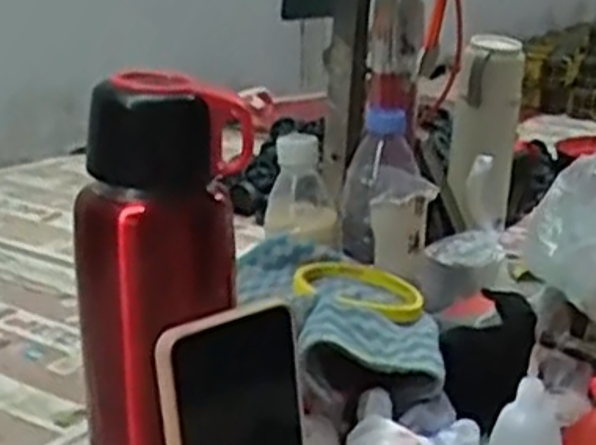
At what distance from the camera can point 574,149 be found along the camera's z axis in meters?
1.392

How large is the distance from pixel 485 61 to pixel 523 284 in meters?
0.316

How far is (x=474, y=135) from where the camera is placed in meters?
1.047

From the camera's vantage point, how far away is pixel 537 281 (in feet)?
2.433

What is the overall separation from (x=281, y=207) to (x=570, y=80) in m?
1.199

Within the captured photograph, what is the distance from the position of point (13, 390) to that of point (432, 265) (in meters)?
0.335

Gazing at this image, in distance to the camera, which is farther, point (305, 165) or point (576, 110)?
point (576, 110)

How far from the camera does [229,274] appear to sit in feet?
1.606

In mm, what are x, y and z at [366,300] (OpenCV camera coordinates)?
(48, 54, 679)

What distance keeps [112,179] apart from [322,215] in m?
0.340

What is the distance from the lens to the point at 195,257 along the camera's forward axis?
47.5 cm

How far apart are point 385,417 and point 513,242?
1.894 ft

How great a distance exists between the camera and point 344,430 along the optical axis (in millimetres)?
596

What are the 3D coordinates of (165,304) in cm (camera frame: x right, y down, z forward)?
(-6.3, 4.0, 47.2)

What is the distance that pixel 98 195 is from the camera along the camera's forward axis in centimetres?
46.1

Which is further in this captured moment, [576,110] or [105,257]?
[576,110]

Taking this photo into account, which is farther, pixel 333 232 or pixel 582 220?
pixel 333 232

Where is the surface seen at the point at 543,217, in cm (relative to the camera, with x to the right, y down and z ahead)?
(18.3, -0.4, 72.3)

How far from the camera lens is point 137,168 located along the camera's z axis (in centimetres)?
45.8

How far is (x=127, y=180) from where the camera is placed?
459 mm

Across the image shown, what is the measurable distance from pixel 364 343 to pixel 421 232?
7.88 inches

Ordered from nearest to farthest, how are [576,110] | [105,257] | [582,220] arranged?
[105,257], [582,220], [576,110]

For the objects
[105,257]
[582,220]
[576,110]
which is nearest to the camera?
[105,257]
